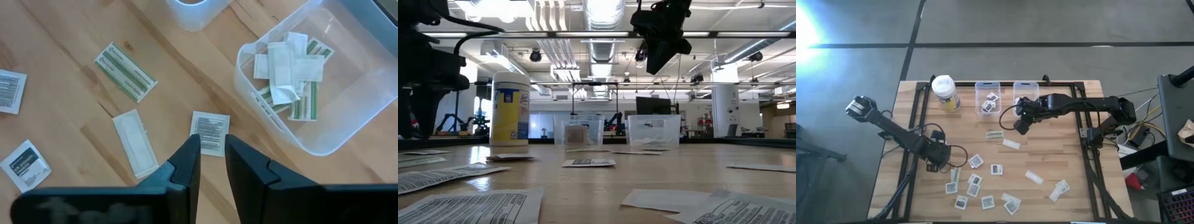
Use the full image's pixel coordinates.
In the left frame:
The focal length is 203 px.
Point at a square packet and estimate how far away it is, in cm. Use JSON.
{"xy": [210, 132], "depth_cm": 27.5}
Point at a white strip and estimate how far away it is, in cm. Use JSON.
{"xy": [135, 143], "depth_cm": 27.5}
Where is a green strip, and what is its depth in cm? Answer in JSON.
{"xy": [124, 71], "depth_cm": 28.1}
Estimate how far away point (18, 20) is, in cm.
28.8
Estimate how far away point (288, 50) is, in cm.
27.3
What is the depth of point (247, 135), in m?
0.28
